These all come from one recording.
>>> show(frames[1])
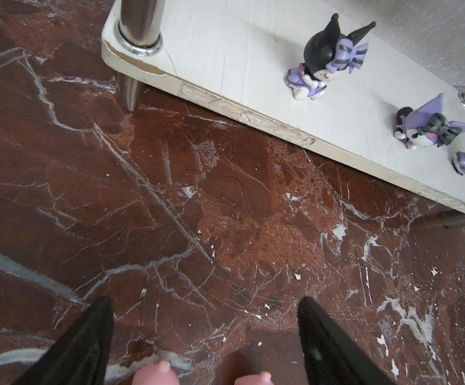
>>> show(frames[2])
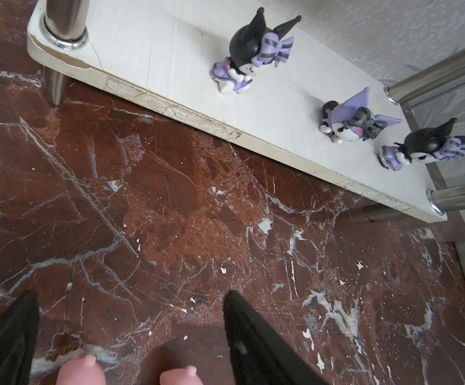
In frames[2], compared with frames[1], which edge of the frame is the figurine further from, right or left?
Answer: right
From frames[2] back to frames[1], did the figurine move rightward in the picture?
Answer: yes
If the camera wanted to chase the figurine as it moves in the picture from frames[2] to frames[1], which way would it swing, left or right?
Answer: right
